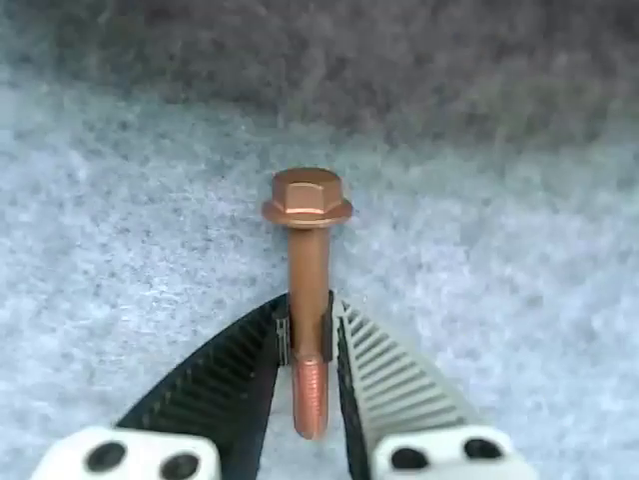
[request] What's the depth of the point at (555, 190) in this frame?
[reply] The camera is 10.6 cm from the point at (555, 190).
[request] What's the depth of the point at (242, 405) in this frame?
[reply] The camera is 8.8 cm from the point at (242, 405).
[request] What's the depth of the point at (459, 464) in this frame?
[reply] The camera is 7.0 cm from the point at (459, 464).
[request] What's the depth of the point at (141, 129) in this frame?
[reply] The camera is 10.2 cm from the point at (141, 129).
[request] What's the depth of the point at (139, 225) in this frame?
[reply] The camera is 11.3 cm from the point at (139, 225).
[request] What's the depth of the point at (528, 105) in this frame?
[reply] The camera is 9.6 cm from the point at (528, 105).
